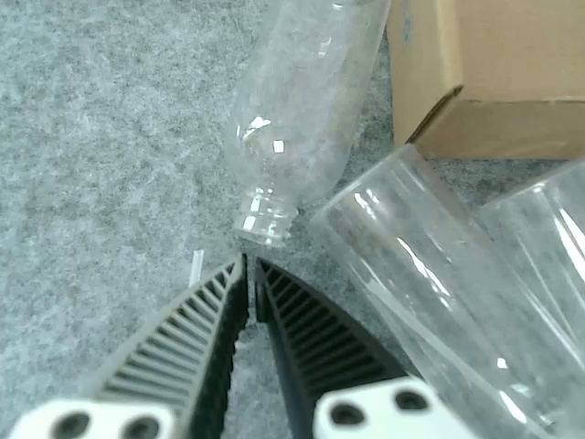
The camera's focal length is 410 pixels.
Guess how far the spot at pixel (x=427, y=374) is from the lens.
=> 5.5 inches
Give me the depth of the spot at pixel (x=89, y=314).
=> 5.8 inches
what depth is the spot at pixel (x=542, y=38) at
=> 7.2 inches
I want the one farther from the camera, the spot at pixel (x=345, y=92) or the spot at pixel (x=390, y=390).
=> The spot at pixel (x=345, y=92)
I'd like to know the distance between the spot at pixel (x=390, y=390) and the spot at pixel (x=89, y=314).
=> 4.5 inches
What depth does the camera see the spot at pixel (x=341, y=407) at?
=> 3.0 inches
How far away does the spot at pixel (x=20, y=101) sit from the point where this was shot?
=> 6.8 inches
